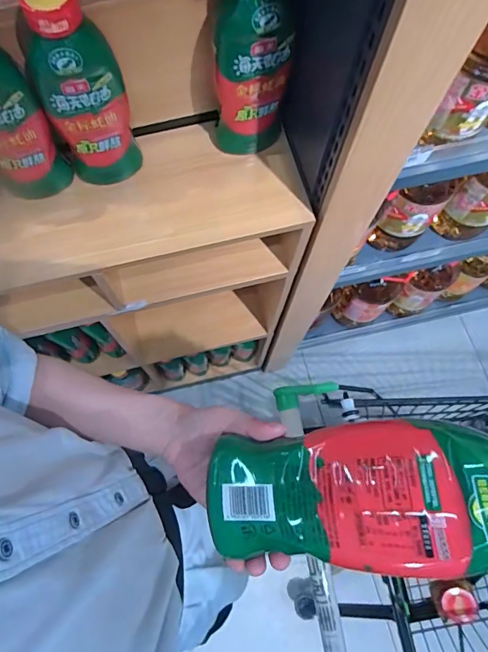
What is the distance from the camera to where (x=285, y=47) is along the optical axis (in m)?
0.493

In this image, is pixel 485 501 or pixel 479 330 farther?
pixel 479 330

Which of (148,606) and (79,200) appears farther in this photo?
(79,200)

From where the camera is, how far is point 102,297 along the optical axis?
0.701 meters

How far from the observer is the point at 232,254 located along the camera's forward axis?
74.0 cm

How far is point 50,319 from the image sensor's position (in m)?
0.689

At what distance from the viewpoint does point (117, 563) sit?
320 mm

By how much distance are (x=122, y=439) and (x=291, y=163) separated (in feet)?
1.456

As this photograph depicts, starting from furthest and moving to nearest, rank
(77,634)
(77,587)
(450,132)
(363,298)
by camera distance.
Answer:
(363,298), (450,132), (77,587), (77,634)

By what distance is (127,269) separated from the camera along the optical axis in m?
0.698

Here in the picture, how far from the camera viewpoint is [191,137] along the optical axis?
2.087 ft

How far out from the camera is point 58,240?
22.42 inches

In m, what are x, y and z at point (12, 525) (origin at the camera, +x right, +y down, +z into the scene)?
(-0.141, 0.120, 0.240)

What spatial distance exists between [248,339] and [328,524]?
0.814 metres

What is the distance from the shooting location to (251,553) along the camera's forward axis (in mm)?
320

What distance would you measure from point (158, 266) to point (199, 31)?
1.100 ft

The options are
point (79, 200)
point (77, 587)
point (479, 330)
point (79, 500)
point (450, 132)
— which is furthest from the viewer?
point (479, 330)

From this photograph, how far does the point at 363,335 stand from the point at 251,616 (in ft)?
3.220

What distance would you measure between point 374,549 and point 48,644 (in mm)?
198

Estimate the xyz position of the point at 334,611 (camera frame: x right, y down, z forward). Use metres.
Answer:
(0.101, 0.337, 0.501)

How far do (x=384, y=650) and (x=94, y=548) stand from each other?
1.460m

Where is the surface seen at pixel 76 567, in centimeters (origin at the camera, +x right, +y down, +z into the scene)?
(-11.7, 16.5, 27.6)

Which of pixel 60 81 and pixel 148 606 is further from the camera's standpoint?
pixel 60 81
